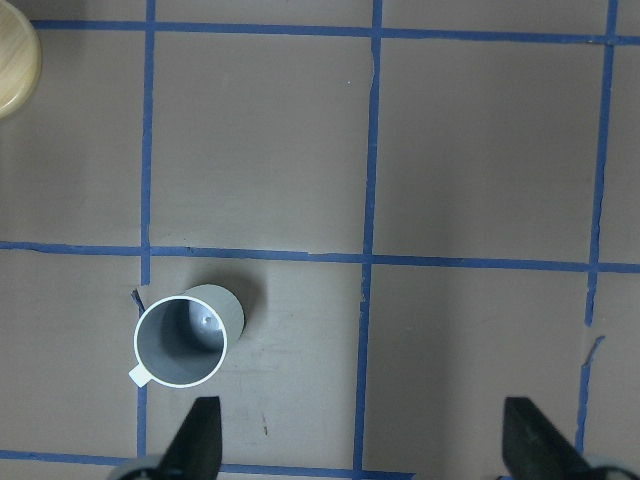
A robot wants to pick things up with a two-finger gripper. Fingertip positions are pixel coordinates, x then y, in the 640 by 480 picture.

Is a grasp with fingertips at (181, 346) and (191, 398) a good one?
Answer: Yes

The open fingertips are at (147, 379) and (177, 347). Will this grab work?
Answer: Yes

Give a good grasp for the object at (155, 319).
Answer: [[207, 337], [245, 369]]

